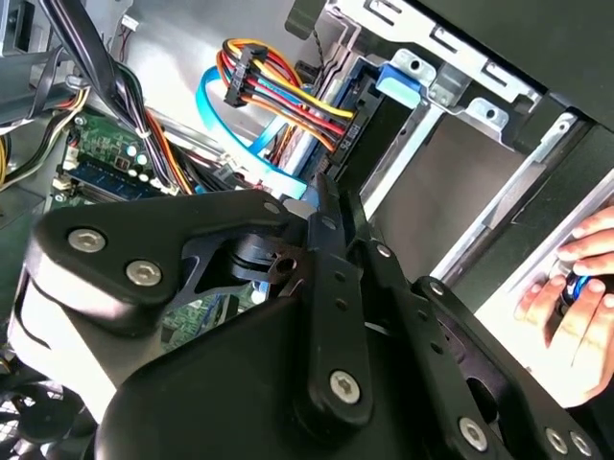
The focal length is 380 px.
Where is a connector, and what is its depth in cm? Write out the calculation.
Location: (252, 52)
Endpoints: (231, 104), (258, 45)
Apparent size = √((258 - 231)² + (104 - 45)²) = 65 px
Real size ≈ 2.5 cm
Distance from the camera = focal length · real size / apparent size = 380 · 2.5 / 65 = 14.6 cm
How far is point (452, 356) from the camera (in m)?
0.083
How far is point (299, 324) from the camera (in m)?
0.081
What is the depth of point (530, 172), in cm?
14.8
